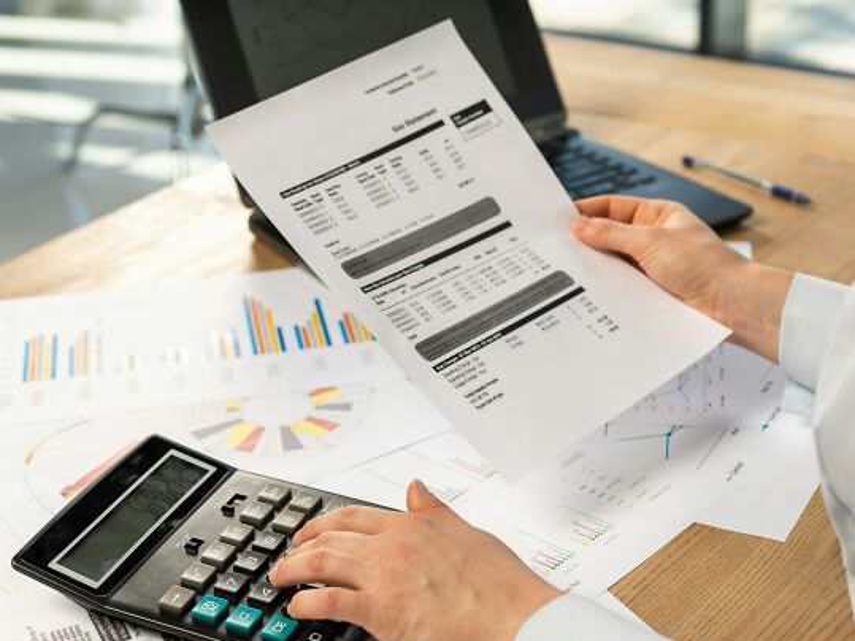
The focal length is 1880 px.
Next: overall length of the financial statement paper @ 460,249. I need it in m. Leave out the unit.
=> 0.32
Could you figure out which of the financial statement paper @ 460,249 and the blue pen @ 749,180 is farther away?
=> blue pen
0.09 m wide hole, the financial statement paper @ 460,249 pass or not
Yes or no?
=> no
